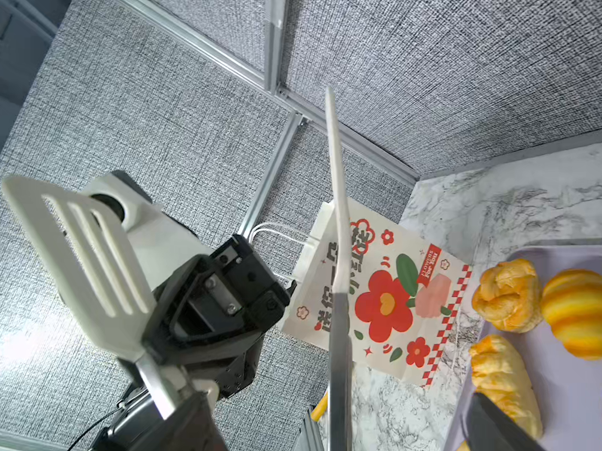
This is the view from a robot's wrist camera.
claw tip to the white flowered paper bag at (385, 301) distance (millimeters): 370
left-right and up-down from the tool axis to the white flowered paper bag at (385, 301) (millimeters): right 66 and down 187
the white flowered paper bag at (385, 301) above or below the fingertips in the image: above
